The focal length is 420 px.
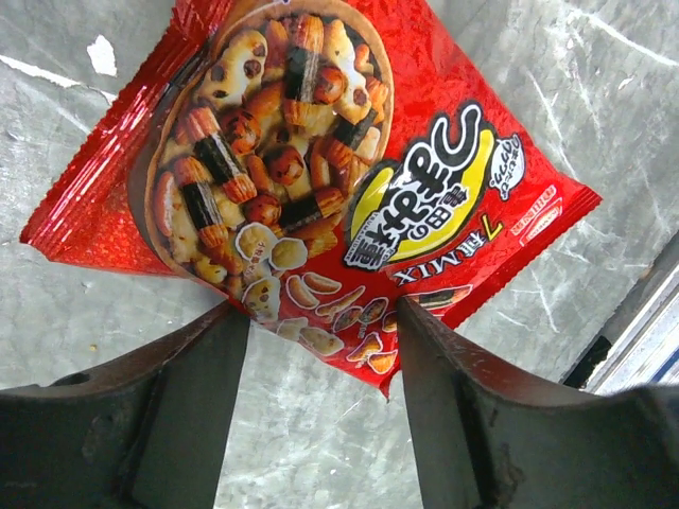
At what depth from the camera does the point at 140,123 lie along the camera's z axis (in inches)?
3.66

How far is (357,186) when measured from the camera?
104 millimetres

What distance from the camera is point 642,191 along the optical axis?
18.6cm

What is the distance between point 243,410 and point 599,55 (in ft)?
0.639

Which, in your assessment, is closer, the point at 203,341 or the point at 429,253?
the point at 203,341

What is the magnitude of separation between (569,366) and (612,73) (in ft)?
0.529

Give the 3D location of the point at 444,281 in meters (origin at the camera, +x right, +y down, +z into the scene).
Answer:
(0.034, 0.008, 0.133)

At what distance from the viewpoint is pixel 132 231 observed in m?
0.102

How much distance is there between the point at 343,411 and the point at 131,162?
0.487 feet

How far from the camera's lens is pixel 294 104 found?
0.301 ft

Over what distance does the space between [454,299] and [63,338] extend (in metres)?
0.132

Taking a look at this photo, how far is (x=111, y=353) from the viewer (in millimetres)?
145

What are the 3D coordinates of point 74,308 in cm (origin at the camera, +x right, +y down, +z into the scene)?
(-8.5, 1.6, 13.3)

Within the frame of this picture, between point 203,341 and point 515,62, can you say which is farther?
point 515,62

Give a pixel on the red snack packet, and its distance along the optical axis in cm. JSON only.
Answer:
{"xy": [318, 159], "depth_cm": 9.9}

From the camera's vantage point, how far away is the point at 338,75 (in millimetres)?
92

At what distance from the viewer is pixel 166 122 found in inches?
3.57

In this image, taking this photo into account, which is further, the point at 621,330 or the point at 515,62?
the point at 621,330
